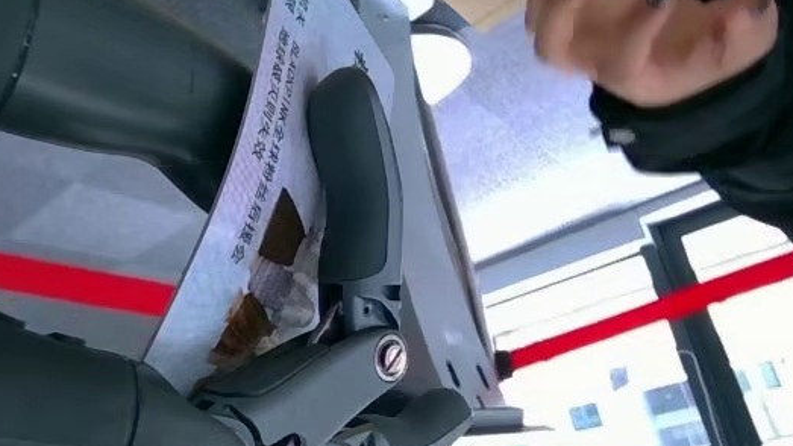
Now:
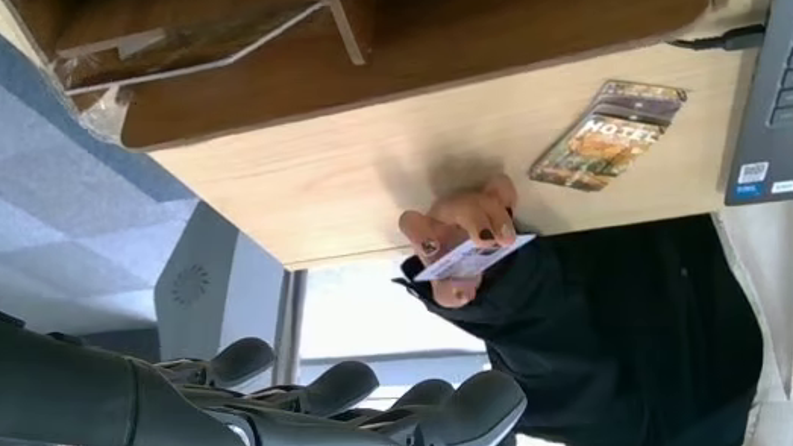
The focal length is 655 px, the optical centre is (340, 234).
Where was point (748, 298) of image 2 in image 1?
out of view
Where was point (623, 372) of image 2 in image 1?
out of view
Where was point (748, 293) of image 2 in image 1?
out of view
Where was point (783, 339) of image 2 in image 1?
out of view
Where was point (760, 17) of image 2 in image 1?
out of view
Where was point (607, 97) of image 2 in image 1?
out of view
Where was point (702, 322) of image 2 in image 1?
out of view
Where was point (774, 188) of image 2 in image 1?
out of view
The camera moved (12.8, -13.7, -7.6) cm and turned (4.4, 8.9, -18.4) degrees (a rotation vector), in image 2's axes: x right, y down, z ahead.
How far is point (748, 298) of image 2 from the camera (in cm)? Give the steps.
Same point in image 1: out of view, so can't triangulate
Depth by eye ≈ 67.8 cm
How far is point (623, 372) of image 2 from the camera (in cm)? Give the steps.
Same point in image 1: out of view, so can't triangulate
Depth by eye ≈ 67.2 cm
